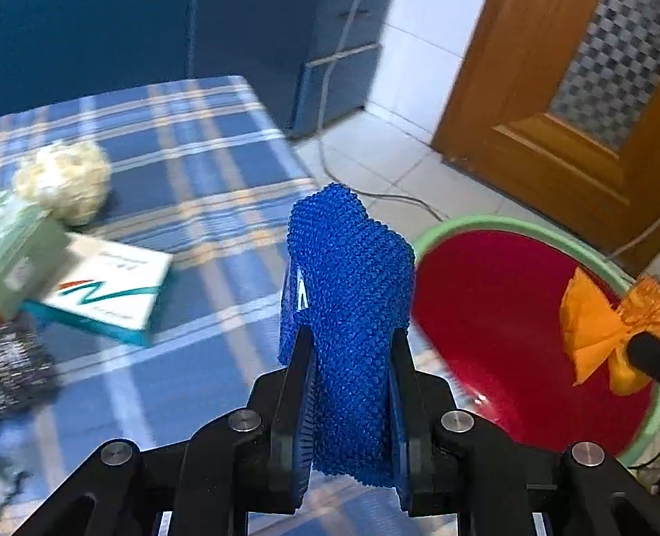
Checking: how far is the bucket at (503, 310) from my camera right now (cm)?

42.4 centimeters.

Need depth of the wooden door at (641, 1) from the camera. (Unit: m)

0.699 meters.

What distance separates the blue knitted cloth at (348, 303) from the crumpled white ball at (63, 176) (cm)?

19.7 centimeters.

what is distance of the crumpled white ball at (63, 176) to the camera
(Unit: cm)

20.8 centimeters.

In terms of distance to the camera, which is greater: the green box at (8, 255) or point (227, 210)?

Point (227, 210).

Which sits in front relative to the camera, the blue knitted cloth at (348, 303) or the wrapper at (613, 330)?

The blue knitted cloth.

